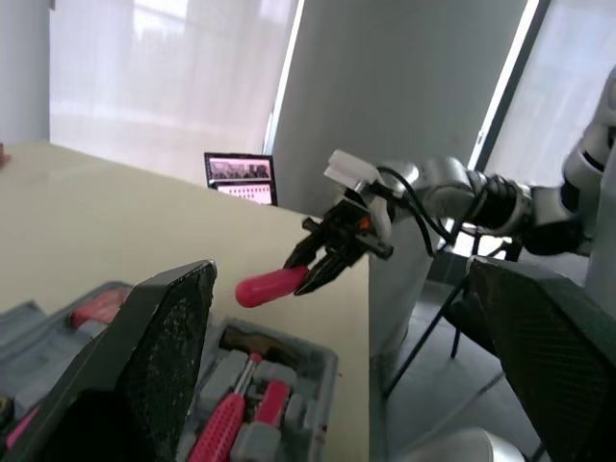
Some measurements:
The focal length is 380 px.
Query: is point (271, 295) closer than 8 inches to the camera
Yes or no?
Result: No
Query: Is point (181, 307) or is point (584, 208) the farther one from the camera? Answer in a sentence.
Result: Of the two, point (181, 307) and point (584, 208), the farther is point (584, 208).
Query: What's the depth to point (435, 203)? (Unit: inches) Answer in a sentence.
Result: Measured from the camera, point (435, 203) is 16.8 inches away.
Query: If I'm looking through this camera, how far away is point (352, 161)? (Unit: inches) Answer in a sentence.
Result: The distance between the lens and point (352, 161) is 14.8 inches.
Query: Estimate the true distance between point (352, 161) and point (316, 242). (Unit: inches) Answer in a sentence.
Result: The real-world distance between point (352, 161) and point (316, 242) is approximately 3.5 inches.
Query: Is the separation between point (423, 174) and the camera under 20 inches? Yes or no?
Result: Yes
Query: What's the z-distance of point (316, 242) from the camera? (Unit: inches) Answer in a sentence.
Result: Point (316, 242) sits 15.4 inches from the camera.
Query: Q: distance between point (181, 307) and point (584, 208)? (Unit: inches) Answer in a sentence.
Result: A straight line from point (181, 307) to point (584, 208) would be 16.3 inches long.
